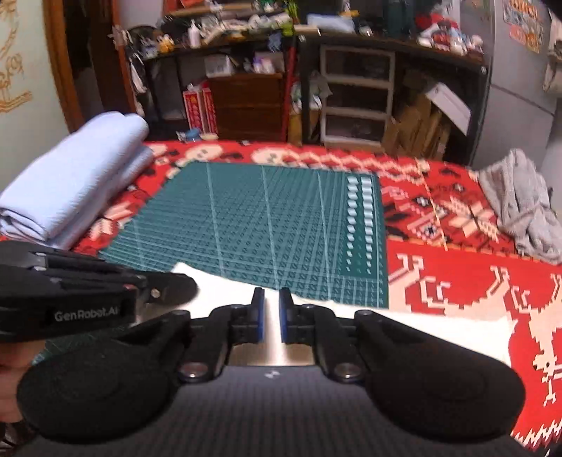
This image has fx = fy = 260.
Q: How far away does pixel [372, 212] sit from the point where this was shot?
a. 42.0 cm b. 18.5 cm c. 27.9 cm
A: c. 27.9 cm
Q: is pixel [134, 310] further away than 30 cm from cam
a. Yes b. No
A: b. No
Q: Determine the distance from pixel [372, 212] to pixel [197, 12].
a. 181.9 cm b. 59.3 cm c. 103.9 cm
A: a. 181.9 cm
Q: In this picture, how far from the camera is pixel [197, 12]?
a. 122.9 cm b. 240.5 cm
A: a. 122.9 cm
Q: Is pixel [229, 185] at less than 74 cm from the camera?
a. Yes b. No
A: a. Yes
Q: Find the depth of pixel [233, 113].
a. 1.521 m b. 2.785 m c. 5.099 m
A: a. 1.521 m
